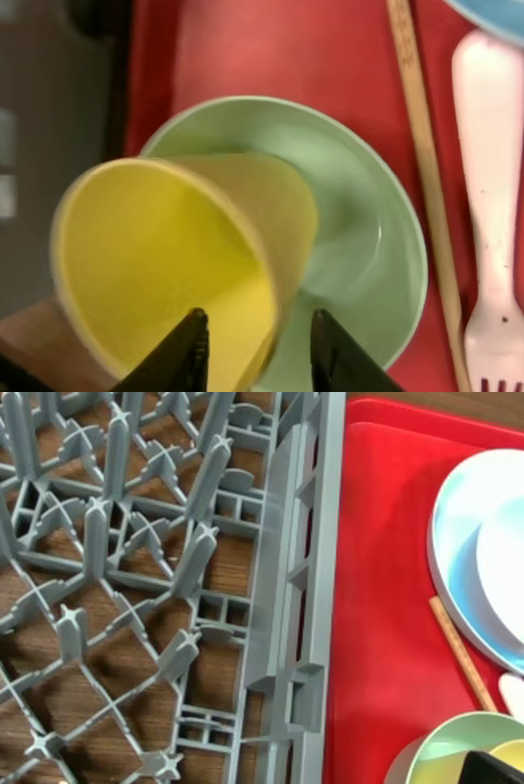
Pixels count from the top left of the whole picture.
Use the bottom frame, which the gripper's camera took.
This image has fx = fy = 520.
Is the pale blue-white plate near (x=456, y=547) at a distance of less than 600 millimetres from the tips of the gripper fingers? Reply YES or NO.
YES
